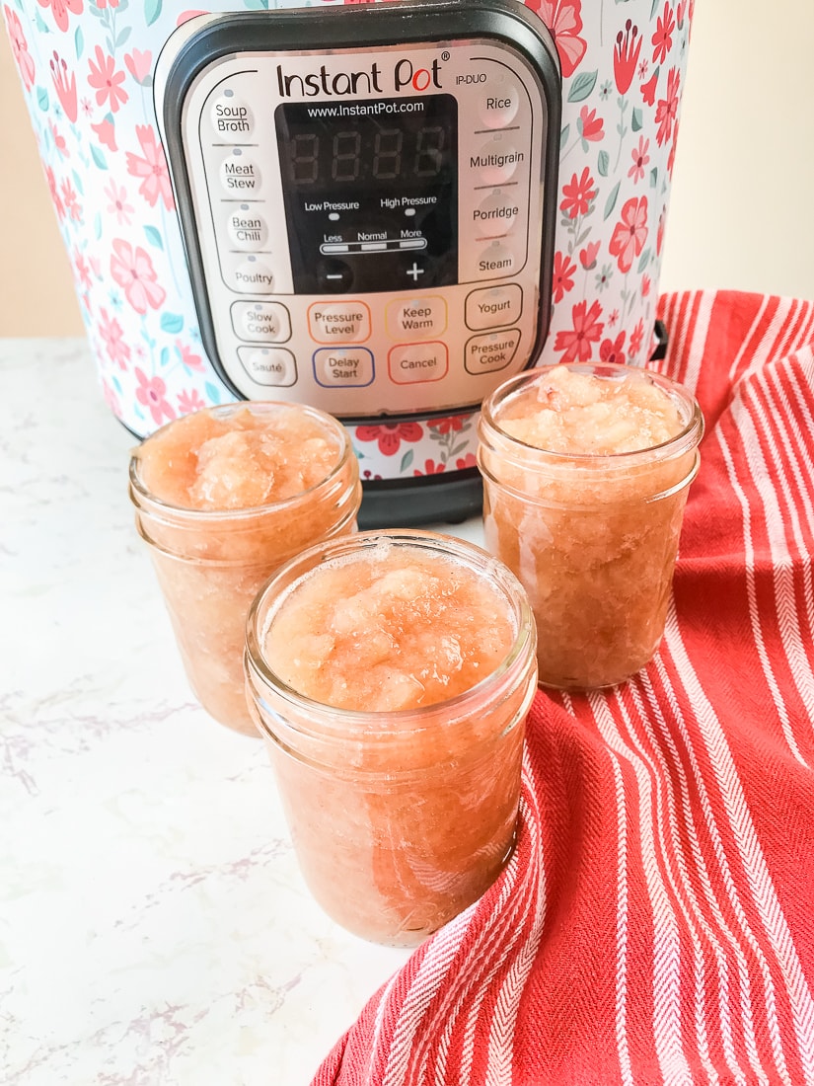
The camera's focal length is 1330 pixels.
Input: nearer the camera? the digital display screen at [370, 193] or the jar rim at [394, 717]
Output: The jar rim
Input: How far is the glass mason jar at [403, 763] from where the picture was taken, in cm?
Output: 37.3 cm
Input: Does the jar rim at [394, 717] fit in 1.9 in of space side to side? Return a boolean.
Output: False
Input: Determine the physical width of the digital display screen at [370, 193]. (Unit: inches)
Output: 2.5 in
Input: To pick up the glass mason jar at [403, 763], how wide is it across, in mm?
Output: 73 mm
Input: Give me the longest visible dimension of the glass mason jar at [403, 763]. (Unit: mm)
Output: 121 mm
